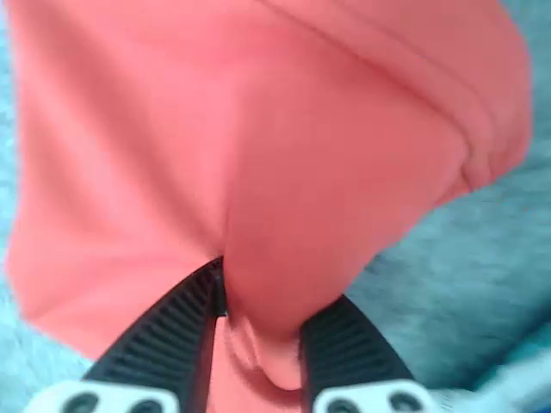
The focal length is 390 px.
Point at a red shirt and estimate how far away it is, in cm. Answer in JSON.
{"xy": [259, 129], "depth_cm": 11.9}
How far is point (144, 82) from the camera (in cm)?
11.7
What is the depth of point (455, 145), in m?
0.116
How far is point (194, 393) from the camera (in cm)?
8.0
